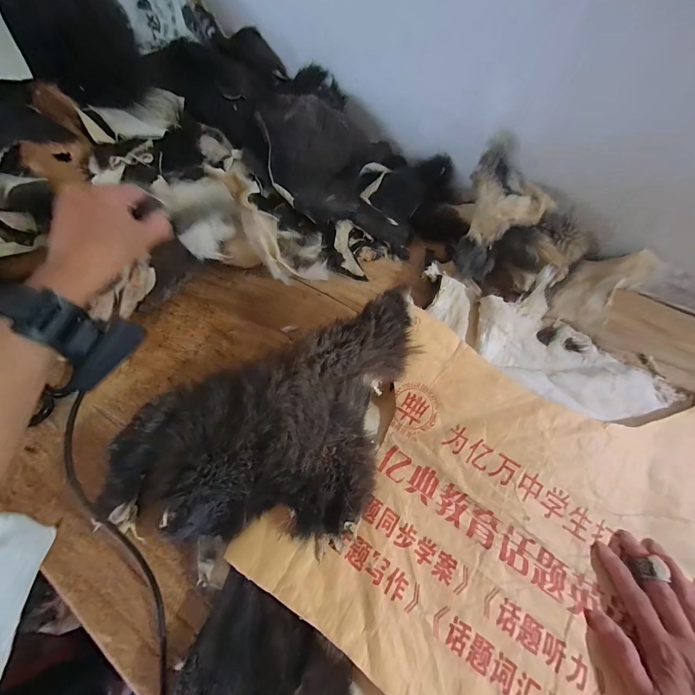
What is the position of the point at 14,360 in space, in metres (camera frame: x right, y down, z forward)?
(-0.230, 0.009, 0.215)

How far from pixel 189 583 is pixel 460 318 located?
0.42 m

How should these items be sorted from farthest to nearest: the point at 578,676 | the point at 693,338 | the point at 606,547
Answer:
the point at 693,338
the point at 606,547
the point at 578,676

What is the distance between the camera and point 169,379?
392 mm

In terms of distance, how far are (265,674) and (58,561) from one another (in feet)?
0.76

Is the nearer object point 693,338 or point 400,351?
point 400,351

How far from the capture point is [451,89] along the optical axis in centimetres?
49.6

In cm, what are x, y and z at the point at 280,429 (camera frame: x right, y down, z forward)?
(-6.4, 7.9, 29.9)

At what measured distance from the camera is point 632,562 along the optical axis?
292mm

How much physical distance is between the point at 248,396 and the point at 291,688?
0.23 m

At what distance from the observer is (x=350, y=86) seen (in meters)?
0.52

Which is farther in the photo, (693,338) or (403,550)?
(693,338)

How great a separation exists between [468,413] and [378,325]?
0.463ft

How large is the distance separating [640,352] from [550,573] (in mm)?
309

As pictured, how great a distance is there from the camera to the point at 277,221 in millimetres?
485

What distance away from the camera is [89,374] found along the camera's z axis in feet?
0.88

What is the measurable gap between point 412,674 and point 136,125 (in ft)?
2.39

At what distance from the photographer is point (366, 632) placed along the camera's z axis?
257 mm

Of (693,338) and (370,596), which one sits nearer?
(370,596)

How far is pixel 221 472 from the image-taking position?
0.956ft

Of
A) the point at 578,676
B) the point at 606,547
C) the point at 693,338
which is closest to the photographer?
the point at 578,676

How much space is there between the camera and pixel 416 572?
0.28 metres

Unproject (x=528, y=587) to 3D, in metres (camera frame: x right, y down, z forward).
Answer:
(0.163, 0.217, 0.281)
